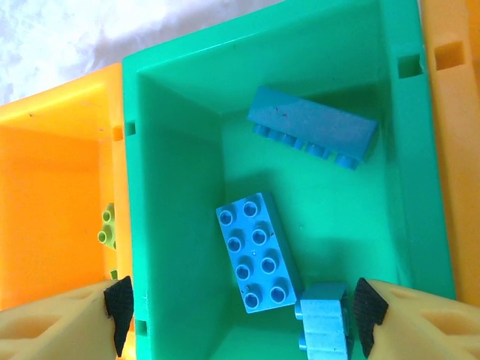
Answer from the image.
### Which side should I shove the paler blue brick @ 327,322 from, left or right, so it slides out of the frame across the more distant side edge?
right

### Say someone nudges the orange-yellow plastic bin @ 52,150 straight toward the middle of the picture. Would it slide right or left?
right

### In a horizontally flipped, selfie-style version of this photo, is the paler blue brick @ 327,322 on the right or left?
left

